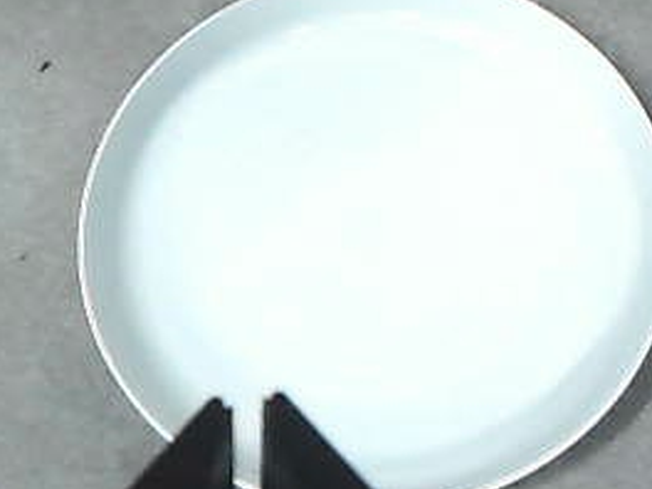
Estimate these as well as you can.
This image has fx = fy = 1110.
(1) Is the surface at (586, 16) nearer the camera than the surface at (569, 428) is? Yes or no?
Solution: No
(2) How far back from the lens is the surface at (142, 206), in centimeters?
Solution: 37.5 cm
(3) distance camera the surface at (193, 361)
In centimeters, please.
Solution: 35.6 cm
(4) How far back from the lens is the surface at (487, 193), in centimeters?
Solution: 36.6 cm
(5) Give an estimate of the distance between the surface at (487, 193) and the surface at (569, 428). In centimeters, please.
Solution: 8.0 cm
